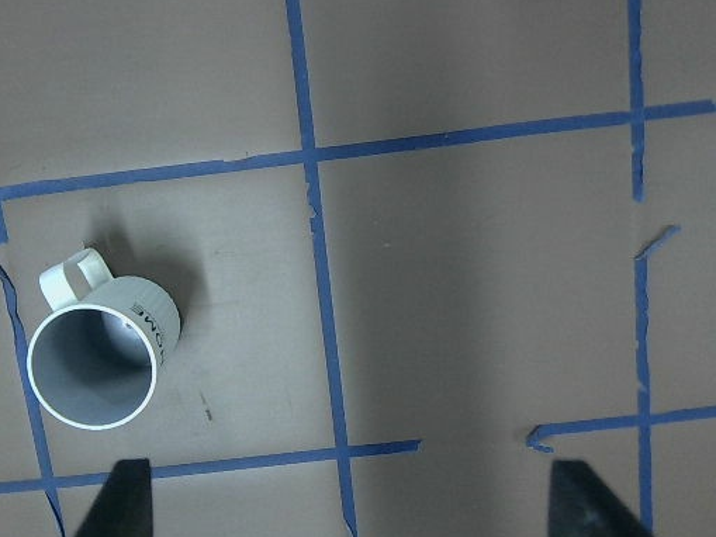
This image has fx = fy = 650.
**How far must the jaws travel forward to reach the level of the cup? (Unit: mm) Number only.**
344

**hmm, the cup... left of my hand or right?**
left

